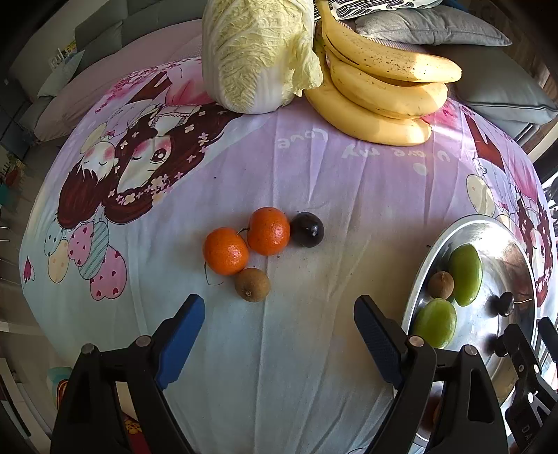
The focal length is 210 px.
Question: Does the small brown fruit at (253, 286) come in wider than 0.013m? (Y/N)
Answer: Y

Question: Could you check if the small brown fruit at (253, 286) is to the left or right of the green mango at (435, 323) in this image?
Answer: left

